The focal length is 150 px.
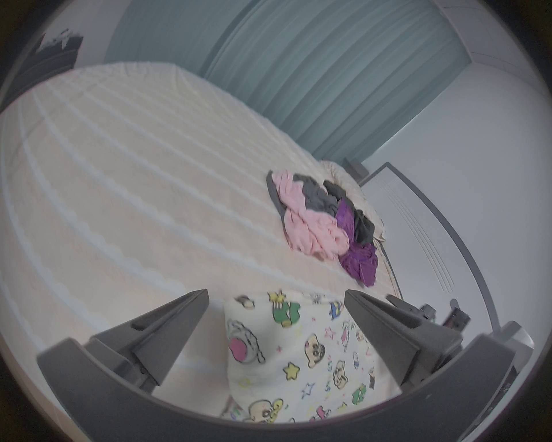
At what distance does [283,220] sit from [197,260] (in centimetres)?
22.2

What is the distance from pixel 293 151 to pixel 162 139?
691mm

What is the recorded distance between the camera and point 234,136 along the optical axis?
476 millimetres

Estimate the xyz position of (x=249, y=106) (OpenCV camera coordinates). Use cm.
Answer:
(-22.8, -101.5, 111.5)

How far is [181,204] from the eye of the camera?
21.7cm

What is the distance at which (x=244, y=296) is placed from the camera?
19.9 centimetres

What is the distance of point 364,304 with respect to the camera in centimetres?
6.7

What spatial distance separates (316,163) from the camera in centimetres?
102.5

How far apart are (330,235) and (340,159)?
1.473 meters

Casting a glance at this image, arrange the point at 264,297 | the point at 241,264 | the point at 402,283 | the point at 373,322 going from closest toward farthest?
the point at 373,322 < the point at 264,297 < the point at 241,264 < the point at 402,283

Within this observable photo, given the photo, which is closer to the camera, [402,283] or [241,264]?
[241,264]

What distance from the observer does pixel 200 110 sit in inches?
17.28

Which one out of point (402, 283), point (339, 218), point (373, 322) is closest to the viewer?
point (373, 322)

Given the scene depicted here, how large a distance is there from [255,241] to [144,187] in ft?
0.694

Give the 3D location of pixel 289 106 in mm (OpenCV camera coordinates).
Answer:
(125, -1003, 1105)

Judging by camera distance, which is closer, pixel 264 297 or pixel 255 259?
pixel 264 297

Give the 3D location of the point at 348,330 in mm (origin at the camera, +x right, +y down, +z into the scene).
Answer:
(146, 218, 238)

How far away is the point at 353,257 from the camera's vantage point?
42.1cm

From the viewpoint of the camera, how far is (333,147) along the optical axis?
140.4cm

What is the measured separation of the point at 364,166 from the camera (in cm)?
140.6

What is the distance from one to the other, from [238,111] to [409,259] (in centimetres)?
128.5

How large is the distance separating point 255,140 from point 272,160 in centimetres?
12.8
